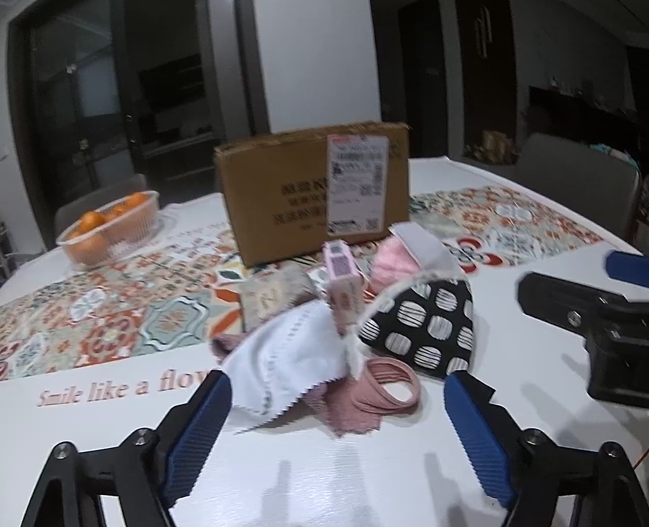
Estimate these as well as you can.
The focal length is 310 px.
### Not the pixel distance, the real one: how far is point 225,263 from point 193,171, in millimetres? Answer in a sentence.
The distance from point 225,263 to point 193,171 is 3209 millimetres.

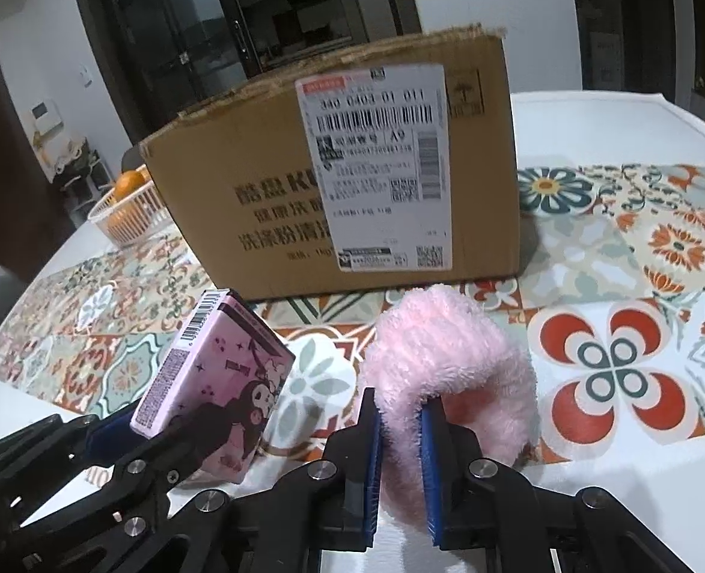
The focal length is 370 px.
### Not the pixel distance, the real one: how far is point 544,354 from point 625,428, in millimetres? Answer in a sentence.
The distance from point 544,354 to point 625,428 is 62 millimetres.

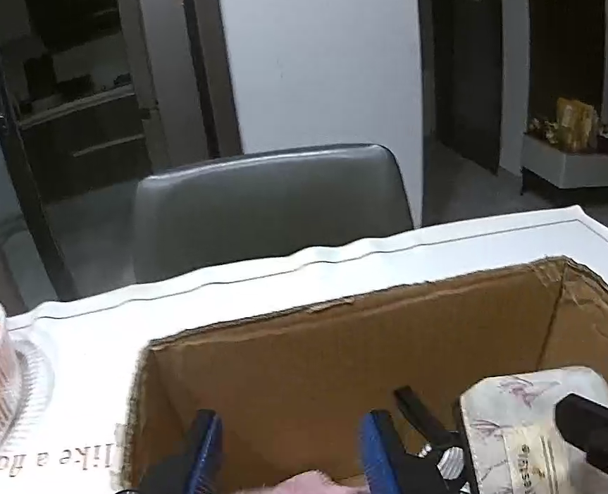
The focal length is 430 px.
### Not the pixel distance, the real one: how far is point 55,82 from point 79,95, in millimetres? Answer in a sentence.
The distance from point 55,82 to point 79,95 is 263 millimetres.

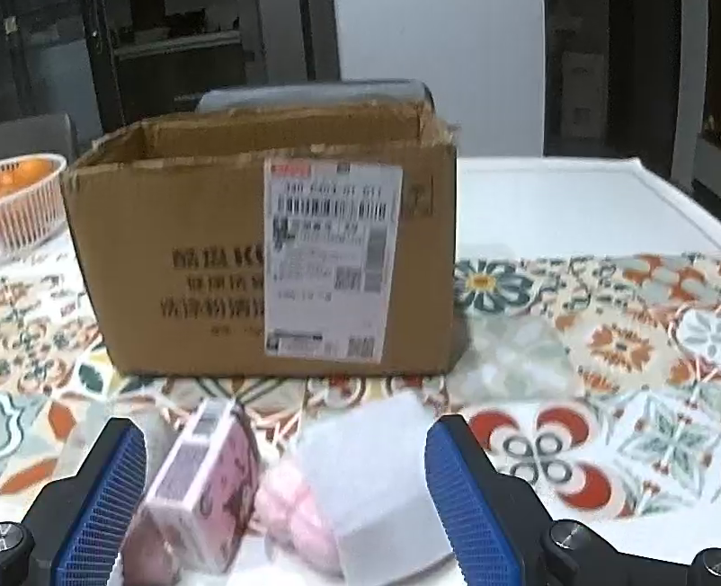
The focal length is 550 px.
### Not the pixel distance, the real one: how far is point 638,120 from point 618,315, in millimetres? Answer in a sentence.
The distance from point 638,120 to point 618,315 is 3060 millimetres.

